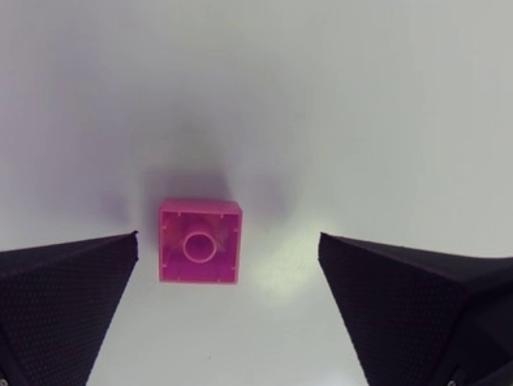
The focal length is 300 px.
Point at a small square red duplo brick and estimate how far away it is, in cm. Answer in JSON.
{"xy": [198, 221], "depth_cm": 11.2}
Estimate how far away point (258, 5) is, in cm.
12.8
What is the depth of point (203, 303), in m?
0.136
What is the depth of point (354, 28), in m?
0.133
